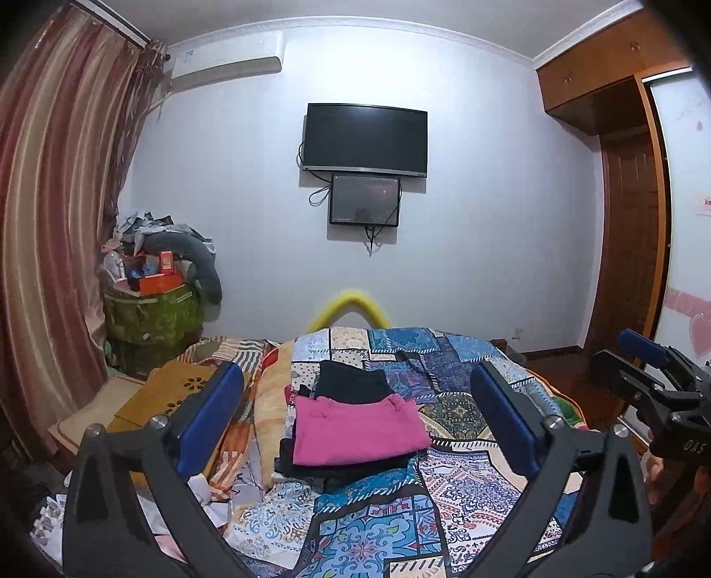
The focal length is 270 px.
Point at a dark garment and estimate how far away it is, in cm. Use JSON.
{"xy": [346, 384], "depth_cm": 64.1}
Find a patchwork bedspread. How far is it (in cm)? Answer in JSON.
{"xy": [470, 502], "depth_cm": 27.3}
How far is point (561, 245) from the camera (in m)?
1.725
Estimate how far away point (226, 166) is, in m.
1.490
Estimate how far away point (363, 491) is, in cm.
36.0
